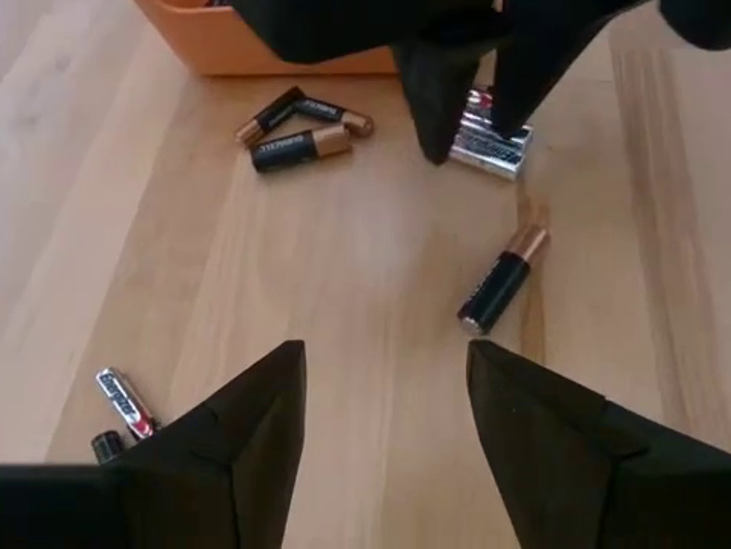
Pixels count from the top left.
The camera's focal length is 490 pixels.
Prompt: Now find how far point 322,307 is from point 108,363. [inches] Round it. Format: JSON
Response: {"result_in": 4}

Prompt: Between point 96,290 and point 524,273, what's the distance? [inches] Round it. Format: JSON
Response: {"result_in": 8}

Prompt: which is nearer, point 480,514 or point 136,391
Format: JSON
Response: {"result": "point 480,514"}

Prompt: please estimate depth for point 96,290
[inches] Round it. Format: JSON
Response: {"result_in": 9}

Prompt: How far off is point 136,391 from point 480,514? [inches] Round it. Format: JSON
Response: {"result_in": 6}

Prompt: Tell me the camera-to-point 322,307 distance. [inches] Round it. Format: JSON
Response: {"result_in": 8}

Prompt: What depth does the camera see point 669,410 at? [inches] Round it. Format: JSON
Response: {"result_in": 7}

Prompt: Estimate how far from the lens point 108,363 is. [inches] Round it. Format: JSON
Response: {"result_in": 8}

